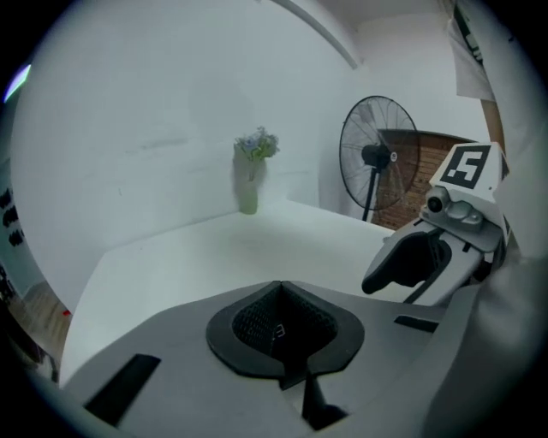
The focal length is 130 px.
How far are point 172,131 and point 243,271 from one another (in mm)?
463

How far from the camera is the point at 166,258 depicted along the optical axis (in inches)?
9.91

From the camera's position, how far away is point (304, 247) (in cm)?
30.4

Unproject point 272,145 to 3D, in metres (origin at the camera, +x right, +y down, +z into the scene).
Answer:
(-0.015, -0.247, 0.409)

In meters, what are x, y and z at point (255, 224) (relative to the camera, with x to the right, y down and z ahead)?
(-0.071, 0.023, 0.423)

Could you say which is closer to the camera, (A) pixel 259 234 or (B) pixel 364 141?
(A) pixel 259 234

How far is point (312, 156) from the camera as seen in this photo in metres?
0.720

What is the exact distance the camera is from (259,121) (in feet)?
1.527

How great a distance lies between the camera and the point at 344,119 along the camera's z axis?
85.5 cm

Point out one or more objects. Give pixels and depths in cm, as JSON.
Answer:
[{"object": "pedestal fan", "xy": [378, 162], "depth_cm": 72.6}]

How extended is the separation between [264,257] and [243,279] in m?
0.072

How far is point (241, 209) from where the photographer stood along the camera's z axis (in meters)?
0.515

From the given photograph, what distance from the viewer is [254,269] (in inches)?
9.54

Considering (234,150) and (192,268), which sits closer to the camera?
(192,268)

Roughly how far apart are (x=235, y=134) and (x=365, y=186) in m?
0.875

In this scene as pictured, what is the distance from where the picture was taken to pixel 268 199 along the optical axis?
0.612m

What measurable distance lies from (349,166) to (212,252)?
79.8 centimetres
